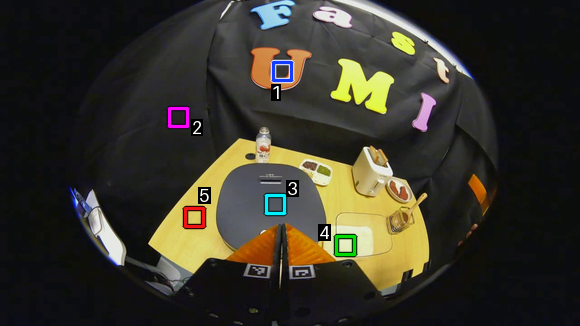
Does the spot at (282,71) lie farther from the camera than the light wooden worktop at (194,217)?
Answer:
Yep.
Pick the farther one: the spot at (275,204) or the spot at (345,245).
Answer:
The spot at (345,245).
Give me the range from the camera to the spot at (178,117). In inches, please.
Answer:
21.4 inches.
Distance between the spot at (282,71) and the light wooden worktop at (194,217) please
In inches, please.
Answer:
30.9 inches.
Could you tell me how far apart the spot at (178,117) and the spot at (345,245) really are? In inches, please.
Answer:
37.0 inches.
